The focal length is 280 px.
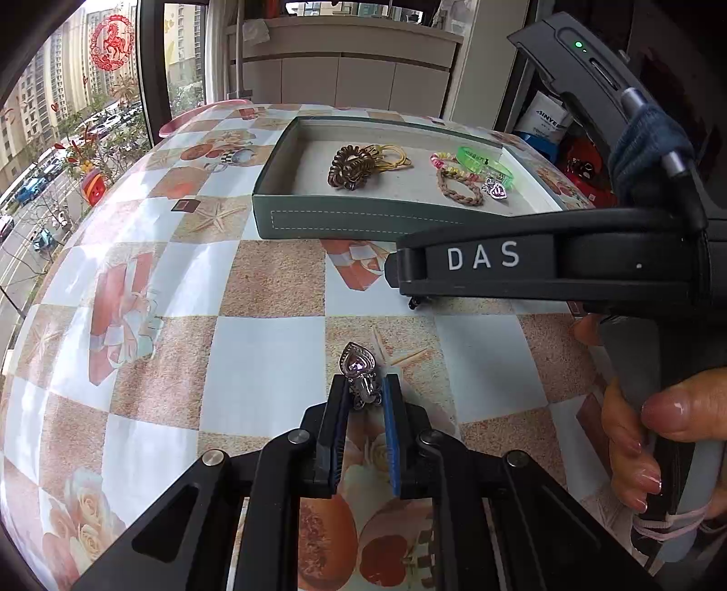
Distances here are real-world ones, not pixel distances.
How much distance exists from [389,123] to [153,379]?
1.186 feet

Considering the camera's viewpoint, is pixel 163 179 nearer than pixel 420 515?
No

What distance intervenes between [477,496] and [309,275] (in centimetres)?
15.1

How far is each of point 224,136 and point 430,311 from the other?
1.204 feet

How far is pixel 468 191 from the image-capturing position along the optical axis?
260 mm

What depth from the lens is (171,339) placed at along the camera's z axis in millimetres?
132

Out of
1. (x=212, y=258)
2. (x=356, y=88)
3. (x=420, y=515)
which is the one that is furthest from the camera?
(x=356, y=88)

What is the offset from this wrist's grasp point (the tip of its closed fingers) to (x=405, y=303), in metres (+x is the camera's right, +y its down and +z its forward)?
(0.024, -0.040, 0.038)

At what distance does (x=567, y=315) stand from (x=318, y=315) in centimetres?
18.9

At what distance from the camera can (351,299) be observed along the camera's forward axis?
0.165 meters

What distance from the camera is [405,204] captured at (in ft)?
0.564

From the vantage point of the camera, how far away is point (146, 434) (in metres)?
0.099

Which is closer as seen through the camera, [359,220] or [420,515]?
[420,515]

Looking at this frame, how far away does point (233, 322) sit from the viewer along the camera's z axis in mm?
146

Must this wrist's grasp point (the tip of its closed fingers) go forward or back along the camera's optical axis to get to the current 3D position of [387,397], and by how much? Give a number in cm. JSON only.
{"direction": "back", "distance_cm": 2.7}

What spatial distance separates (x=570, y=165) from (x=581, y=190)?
210mm

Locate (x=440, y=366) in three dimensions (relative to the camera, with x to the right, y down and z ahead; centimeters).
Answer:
(4.0, 3.0, 14.6)

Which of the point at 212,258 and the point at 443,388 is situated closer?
the point at 443,388

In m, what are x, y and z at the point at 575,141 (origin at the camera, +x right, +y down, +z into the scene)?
(1.432, -1.166, 1.258)

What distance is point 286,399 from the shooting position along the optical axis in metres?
0.126

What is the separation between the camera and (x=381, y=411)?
128 mm

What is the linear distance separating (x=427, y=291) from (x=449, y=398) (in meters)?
0.076

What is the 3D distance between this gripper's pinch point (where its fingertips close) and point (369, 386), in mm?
2

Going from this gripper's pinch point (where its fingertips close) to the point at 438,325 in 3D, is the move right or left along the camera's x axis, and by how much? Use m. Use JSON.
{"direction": "right", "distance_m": 0.043}

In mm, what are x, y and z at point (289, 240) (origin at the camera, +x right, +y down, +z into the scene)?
(-55, -51, 191)

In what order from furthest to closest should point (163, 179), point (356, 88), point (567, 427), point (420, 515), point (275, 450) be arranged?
1. point (356, 88)
2. point (163, 179)
3. point (567, 427)
4. point (420, 515)
5. point (275, 450)

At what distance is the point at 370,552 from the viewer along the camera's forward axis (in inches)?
3.43
